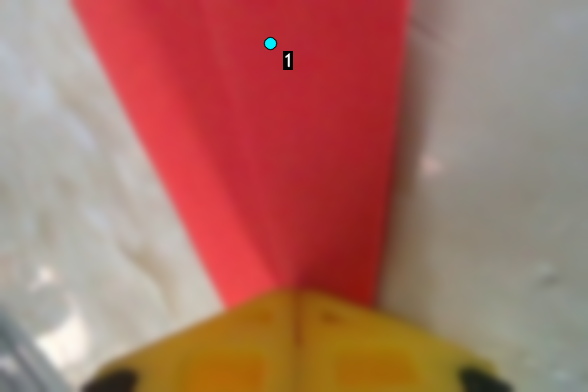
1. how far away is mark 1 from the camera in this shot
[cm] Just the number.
8.3
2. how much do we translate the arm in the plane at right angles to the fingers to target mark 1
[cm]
left 0.4, up 4.8
